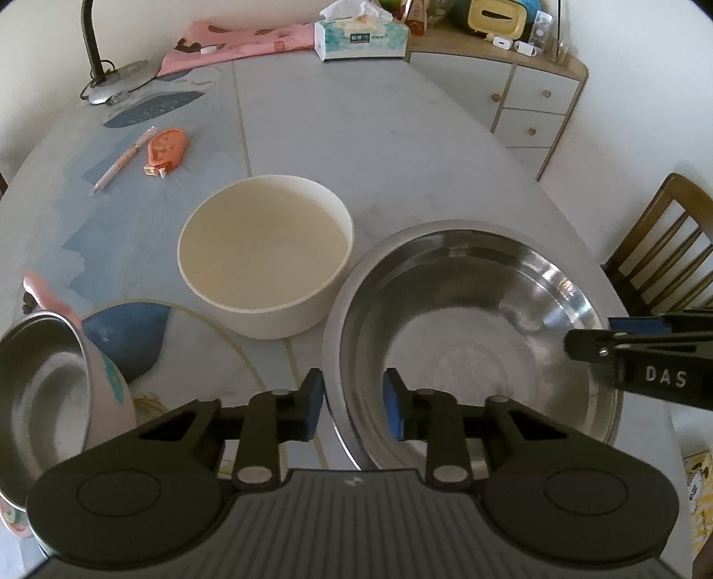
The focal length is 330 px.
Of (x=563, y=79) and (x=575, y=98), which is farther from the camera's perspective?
(x=575, y=98)

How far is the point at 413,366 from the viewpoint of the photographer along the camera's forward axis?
0.205 meters

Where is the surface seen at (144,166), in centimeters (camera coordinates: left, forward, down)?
(25.6, 32.9, -16.0)

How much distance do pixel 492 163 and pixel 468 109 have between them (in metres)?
0.475

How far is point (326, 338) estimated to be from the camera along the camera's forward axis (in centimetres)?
16.7

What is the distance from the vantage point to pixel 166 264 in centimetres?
25.4

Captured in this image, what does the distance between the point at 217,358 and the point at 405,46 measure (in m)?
0.626

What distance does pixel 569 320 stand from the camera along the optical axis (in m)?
0.199

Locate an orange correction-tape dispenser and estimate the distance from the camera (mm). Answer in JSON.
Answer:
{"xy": [166, 147], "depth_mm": 323}

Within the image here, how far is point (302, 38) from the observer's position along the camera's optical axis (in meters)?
0.533

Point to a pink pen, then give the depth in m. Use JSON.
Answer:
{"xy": [127, 156], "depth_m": 0.331}

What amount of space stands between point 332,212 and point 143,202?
0.227m

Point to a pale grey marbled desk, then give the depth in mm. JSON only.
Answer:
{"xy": [356, 124], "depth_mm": 378}

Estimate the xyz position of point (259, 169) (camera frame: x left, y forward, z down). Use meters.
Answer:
(0.098, 0.323, -0.133)

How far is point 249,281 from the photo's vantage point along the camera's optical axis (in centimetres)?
24.6

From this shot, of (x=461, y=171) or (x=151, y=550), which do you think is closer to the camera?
(x=151, y=550)

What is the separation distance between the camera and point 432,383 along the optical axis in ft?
0.656

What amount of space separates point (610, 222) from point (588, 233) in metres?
0.108

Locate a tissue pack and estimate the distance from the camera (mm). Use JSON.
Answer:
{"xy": [361, 40], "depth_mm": 474}

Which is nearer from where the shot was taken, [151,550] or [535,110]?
[151,550]

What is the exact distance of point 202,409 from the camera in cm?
8.3
